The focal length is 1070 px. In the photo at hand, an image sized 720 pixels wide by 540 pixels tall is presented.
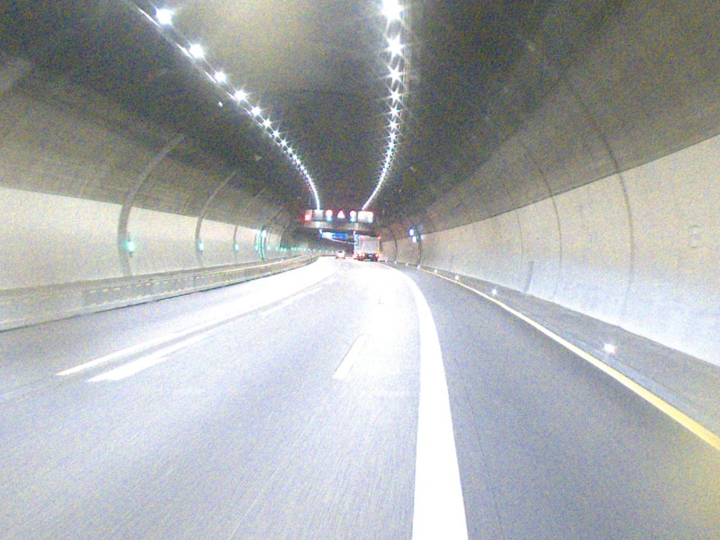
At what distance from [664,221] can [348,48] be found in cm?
1939

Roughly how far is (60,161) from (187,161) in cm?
1638

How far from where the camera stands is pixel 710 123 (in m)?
14.2

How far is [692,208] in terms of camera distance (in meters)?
16.4

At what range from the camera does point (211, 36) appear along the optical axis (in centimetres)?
3429

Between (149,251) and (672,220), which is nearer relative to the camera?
(672,220)

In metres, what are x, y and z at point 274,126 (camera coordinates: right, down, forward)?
(-4.53, -7.32, 57.73)

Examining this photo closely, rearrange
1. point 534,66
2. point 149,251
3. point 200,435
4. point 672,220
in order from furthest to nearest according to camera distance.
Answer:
point 149,251 → point 534,66 → point 672,220 → point 200,435

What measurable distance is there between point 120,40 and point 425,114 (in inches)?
602

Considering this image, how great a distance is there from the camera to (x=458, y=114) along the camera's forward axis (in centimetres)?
3786

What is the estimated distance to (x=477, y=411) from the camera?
10.3 metres

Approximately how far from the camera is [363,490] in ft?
22.8

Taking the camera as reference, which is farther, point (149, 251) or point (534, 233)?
point (149, 251)

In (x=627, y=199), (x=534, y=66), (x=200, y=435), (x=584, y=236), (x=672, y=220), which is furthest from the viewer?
(x=584, y=236)

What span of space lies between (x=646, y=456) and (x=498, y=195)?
36512mm

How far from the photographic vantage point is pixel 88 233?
142 feet

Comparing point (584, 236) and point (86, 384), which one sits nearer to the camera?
point (86, 384)

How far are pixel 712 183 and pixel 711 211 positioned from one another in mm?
543

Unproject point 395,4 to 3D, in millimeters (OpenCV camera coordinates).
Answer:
(890, -6275, 26605)

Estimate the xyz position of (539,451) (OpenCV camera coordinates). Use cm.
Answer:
(139, 134, 827)

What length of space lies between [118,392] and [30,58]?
19.1 m

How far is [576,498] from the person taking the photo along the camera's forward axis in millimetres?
6711

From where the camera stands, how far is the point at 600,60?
1788 centimetres
